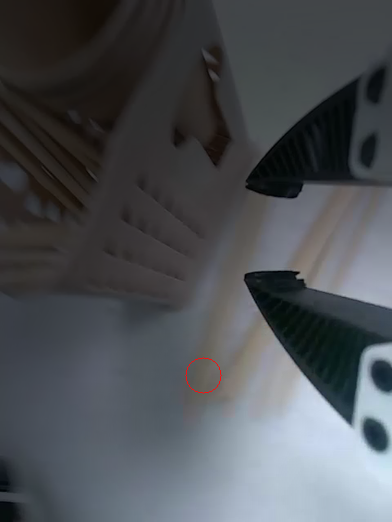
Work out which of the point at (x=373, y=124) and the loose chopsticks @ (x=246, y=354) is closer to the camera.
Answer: The point at (x=373, y=124) is nearer.
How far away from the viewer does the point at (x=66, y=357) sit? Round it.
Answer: It's 0.33 m away.
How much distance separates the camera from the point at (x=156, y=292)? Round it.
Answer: About 0.24 m.
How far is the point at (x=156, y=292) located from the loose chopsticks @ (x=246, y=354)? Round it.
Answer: Estimated: 0.09 m.
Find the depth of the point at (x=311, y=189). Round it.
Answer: 0.28 m or so.
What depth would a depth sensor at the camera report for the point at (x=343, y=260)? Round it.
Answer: Its depth is about 0.27 m.
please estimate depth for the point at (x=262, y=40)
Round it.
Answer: Looks like 0.31 m.
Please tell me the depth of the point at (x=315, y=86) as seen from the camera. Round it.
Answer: 0.29 m.
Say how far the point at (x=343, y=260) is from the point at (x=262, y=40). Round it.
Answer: Close to 0.20 m.
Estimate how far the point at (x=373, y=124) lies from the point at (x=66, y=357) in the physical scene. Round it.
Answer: approx 0.31 m
